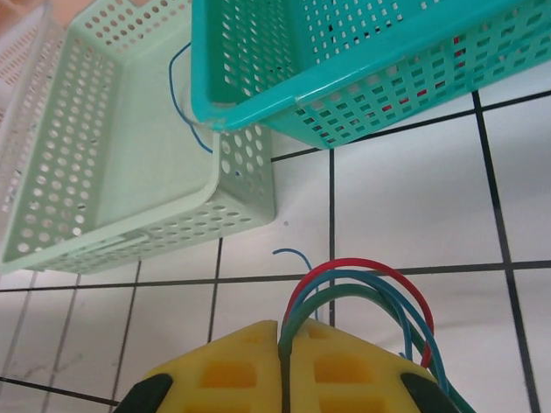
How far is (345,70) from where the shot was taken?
14.7 cm

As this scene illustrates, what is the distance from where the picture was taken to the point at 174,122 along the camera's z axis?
0.384m

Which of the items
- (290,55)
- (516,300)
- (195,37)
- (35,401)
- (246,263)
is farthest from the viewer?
(35,401)

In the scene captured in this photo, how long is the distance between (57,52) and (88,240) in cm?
31.2

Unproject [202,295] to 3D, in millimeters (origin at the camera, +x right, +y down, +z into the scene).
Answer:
(-59, 72, 280)

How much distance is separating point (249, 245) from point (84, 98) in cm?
31.2

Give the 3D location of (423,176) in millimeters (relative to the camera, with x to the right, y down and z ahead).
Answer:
(95, -19, 221)

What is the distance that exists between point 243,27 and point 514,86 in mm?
186

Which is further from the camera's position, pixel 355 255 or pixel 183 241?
pixel 183 241

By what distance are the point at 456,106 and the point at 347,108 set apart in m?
0.082

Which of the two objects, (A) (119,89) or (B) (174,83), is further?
(A) (119,89)

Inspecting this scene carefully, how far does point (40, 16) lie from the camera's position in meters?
0.465

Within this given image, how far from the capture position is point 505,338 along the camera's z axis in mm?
170

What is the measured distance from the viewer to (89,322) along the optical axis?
34.3 cm

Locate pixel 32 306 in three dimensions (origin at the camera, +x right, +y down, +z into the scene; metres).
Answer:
(-0.290, 0.120, 0.409)

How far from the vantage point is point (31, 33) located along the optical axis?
496 mm

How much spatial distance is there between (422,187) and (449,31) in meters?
0.106

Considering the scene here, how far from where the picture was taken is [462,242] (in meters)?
0.196

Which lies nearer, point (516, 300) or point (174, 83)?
point (516, 300)

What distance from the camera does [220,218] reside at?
250 millimetres

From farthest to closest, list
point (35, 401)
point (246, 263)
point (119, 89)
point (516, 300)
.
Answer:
point (119, 89), point (35, 401), point (246, 263), point (516, 300)

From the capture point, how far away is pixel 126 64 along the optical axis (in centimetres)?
49.2

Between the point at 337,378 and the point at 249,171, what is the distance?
7.57 inches
